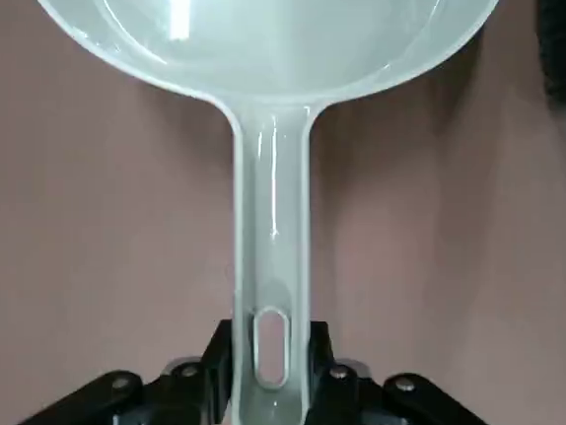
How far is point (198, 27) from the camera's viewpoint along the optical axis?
0.188 meters

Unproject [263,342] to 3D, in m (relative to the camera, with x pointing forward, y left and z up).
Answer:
(0.149, 0.007, -0.051)

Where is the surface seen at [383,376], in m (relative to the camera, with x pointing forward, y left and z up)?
(0.275, -0.073, -0.120)

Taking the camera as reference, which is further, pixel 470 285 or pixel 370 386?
pixel 470 285

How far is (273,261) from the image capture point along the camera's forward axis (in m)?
0.148

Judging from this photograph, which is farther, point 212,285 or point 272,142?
point 212,285

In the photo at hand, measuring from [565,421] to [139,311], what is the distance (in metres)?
0.326

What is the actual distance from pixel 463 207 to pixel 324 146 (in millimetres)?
101

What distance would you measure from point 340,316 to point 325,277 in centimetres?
3.1

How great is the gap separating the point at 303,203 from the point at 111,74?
0.564ft

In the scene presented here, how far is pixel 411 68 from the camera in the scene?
5.90 inches

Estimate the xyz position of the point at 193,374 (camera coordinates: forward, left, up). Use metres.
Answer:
(0.107, 0.025, -0.045)

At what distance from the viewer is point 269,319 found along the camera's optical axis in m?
0.149

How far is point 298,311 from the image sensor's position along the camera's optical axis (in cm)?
14.3

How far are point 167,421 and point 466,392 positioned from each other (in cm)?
26.8

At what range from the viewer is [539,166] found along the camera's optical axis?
0.242 metres

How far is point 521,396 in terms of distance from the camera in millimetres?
274

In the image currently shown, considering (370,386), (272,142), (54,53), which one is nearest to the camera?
(370,386)

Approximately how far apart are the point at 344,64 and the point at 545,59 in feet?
0.459

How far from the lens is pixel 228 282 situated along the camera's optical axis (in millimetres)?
267

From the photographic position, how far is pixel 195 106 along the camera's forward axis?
245mm

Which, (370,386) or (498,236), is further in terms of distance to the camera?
(498,236)

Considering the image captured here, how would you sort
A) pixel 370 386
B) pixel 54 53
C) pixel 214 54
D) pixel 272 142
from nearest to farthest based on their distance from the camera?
pixel 370 386, pixel 272 142, pixel 214 54, pixel 54 53
